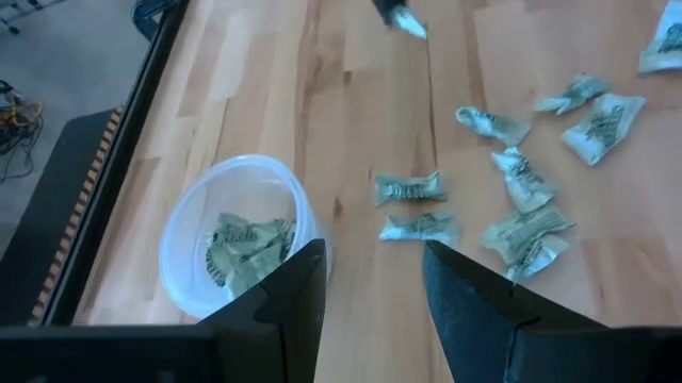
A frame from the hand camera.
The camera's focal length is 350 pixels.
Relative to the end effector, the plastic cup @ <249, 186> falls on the left.
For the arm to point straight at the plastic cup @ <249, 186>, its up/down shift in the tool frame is 24 millimeters down.
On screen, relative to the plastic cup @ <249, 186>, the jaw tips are lower.
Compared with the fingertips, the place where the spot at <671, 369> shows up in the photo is lower.
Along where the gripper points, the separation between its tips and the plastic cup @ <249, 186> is 138 millimeters.
